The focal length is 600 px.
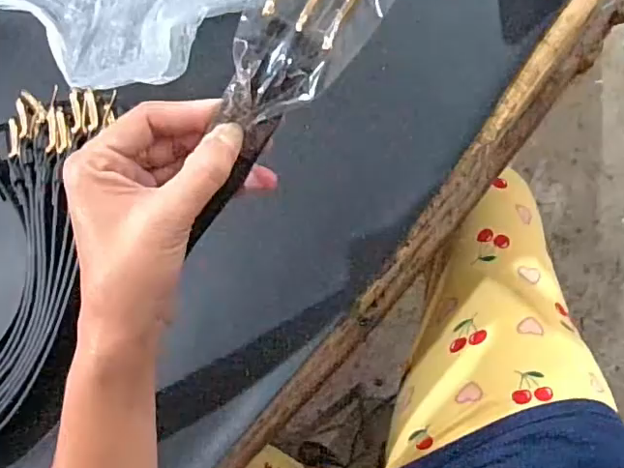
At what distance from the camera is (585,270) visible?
42.33 inches

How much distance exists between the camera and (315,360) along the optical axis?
1.379ft

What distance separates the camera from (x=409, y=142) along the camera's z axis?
16.30 inches

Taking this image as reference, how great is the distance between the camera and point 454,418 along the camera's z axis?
45.5 centimetres

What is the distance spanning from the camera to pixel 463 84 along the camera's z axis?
0.411m

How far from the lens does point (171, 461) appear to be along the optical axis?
1.331 feet

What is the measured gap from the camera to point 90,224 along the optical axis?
0.262 metres

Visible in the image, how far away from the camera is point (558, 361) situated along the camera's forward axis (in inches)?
17.77
